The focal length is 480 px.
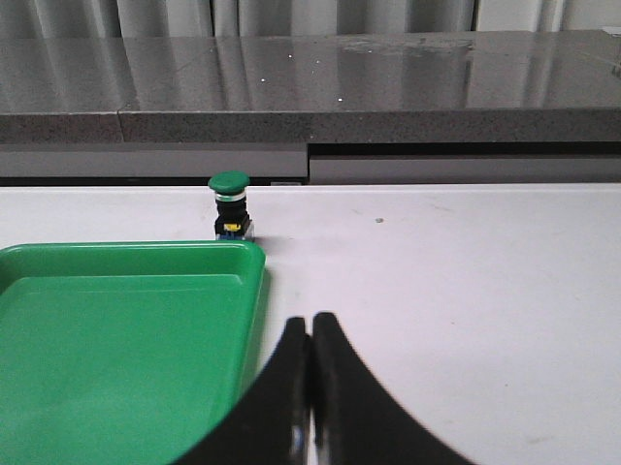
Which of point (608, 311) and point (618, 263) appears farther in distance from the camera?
point (618, 263)

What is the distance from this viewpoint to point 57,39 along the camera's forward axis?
3.403 ft

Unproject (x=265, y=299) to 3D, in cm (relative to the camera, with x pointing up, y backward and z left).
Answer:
(-6.7, -40.9, 3.6)

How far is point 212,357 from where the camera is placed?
352 mm

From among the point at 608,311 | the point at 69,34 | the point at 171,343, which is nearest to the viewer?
the point at 171,343

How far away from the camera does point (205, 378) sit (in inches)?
13.20

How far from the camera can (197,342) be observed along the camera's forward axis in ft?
1.201

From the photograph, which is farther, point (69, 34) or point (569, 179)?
point (69, 34)

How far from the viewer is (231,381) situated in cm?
30.2

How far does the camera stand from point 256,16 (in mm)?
1119

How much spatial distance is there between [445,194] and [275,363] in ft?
1.703

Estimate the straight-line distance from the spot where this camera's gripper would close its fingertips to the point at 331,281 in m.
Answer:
0.315

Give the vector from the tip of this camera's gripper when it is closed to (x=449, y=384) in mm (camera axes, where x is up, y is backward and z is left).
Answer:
(-79, -212, -94)

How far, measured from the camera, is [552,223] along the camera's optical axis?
51.2cm

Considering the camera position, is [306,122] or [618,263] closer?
[618,263]

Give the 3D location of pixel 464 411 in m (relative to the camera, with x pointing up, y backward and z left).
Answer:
(-0.122, -0.309, -0.101)

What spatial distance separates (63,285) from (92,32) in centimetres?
92.8

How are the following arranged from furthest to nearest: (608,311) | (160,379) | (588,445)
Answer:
(608,311) > (160,379) > (588,445)

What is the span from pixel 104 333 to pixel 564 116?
522mm

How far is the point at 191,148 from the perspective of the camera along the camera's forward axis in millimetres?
596

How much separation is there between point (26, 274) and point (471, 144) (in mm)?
502

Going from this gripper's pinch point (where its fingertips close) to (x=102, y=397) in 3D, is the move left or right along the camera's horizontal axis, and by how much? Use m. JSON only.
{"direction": "left", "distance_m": 0.141}

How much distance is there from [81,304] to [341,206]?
286 mm

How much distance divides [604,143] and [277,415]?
63.3 cm

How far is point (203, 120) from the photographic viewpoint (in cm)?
56.6

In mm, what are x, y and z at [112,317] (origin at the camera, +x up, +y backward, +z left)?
(-79, -393, 160)

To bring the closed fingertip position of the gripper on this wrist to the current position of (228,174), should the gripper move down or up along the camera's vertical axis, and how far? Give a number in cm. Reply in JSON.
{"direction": "up", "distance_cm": 7.6}
